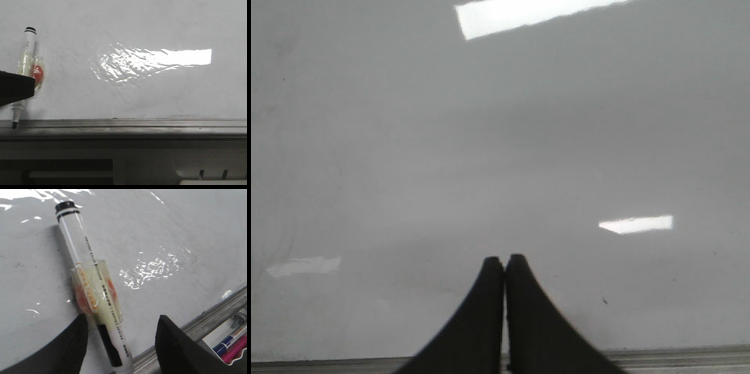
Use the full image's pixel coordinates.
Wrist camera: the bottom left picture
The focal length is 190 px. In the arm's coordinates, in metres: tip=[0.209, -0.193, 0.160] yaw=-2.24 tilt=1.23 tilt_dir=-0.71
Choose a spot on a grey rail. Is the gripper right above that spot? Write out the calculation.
Grey rail: at (216, 310)
Where the gripper would land: (118, 346)
Offset right in the picture ≈ 0.116 m
Offset up in the picture ≈ 0.073 m
Picture right, in the arm's axes = (cos(yaw), sin(yaw)) = (cos(-2.24), sin(-2.24)) = (-0.620, -0.784)
Picture up, in the arm's axes = (-sin(yaw), cos(yaw)) = (0.784, -0.620)
Move = offset right × picture right + offset up × picture up = 0.116 × (-0.620, -0.784) + 0.073 × (0.784, -0.620) = (-0.015, -0.136) m
Target = tip + move = (0.209, -0.193) + (-0.015, -0.136) = (0.194, -0.329) m
Length of the move = √((-0.015)² + (-0.136)²) = 0.137 m
Lined up (within 0.02 m)? 0.137 ≥ 0.02, so no
